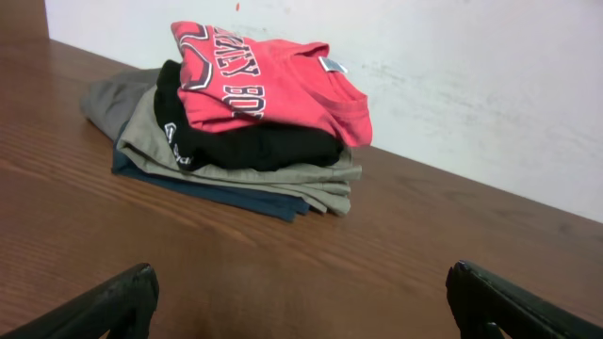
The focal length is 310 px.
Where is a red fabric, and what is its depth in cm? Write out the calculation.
Pixel: (252, 81)
Opposite edges: (181, 75), (362, 93)
Size in pixels = sqrt((362 - 181)^2 + (93 - 75)^2) = 182 px
True size: about 21.6 cm
Distance = focal length * true size / size in pixels = 310 * 21.6 / 182 = 36.8 cm
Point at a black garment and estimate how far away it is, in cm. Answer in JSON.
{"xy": [267, 146], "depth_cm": 34.0}
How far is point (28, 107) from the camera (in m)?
0.39
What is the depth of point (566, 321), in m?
0.06
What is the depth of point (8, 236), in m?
0.25
